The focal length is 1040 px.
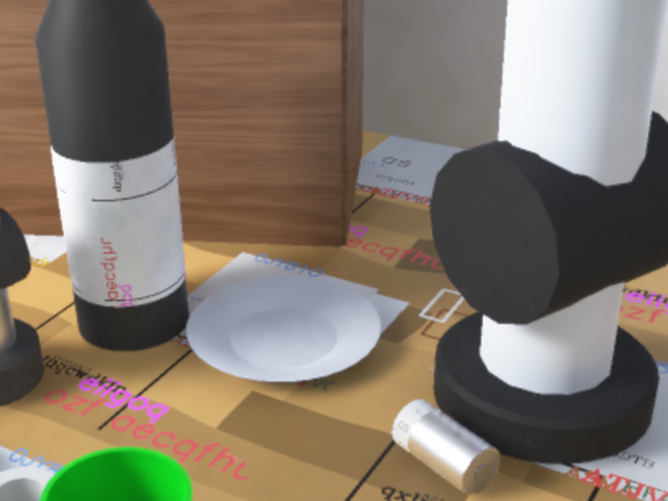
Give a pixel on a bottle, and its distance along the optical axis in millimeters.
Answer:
[112, 144], 692 millimeters

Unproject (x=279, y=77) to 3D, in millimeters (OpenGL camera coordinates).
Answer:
(-45, 139, -845)

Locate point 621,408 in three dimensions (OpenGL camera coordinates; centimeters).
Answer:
(17.5, -9.7, -66.0)

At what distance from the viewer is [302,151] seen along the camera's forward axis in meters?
0.87

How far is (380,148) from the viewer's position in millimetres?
1103

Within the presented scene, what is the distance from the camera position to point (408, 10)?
41.74 inches

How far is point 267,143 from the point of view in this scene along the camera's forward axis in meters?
0.87

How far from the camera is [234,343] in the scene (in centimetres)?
77.6

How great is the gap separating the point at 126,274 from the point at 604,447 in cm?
34.2

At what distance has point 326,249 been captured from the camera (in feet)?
2.99

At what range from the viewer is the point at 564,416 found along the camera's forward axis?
0.65 m

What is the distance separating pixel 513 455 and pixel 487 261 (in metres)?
0.13

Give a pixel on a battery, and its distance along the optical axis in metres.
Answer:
(446, 446), 0.636 metres

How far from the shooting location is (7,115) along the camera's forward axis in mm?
881
